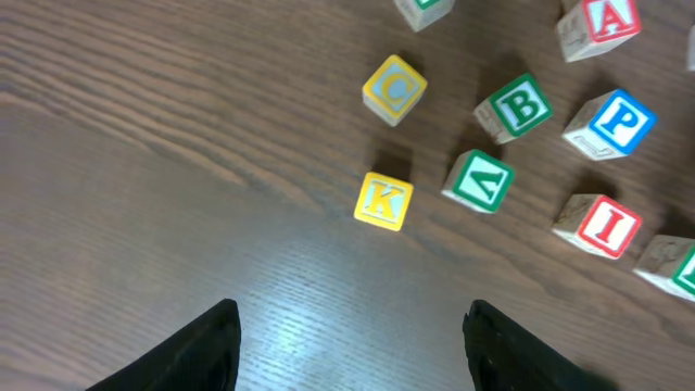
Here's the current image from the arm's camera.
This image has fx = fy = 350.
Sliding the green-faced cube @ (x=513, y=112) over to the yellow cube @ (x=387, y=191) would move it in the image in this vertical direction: down.
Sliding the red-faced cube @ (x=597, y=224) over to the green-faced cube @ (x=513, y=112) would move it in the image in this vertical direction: up.
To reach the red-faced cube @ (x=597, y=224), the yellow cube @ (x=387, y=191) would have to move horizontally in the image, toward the right.
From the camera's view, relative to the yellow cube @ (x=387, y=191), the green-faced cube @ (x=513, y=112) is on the right.
